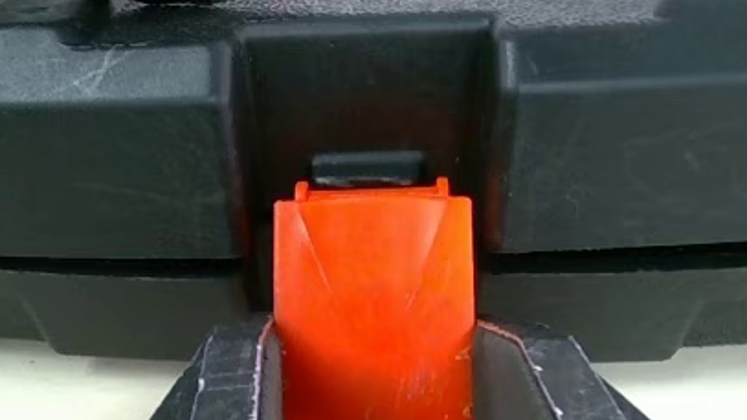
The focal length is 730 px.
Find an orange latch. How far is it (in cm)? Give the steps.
Pixel: (373, 265)
Edge pixels: (276, 317), (474, 317)
Size in pixels = 474 - 276 = 198 px
Actual size ≈ 2.7 cm
Depth = focal length · actual size / size in pixels = 730 · 2.7 / 198 = 10.0 cm
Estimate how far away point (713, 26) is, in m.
0.09
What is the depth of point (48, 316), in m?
0.12
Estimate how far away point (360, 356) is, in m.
0.10
